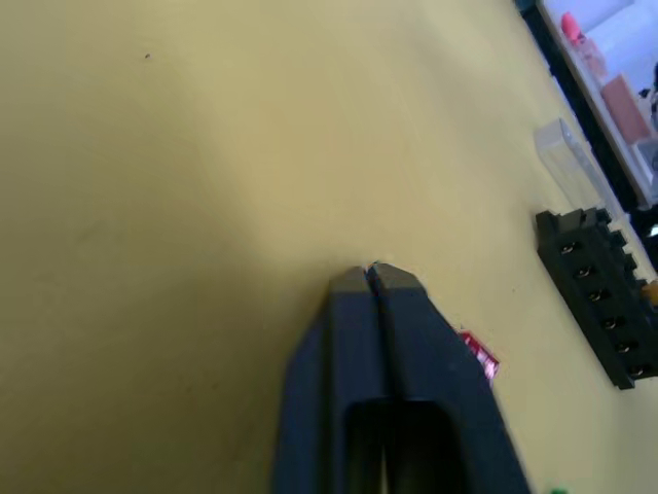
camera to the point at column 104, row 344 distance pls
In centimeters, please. It's about 6.6 cm away.
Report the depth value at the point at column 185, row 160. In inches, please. Its depth is about 3.5 in.
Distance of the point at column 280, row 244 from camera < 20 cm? yep
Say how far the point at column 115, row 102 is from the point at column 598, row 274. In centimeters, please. ~21.3 cm
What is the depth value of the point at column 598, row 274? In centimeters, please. Close to 19.6 cm.
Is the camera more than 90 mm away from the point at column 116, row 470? nope
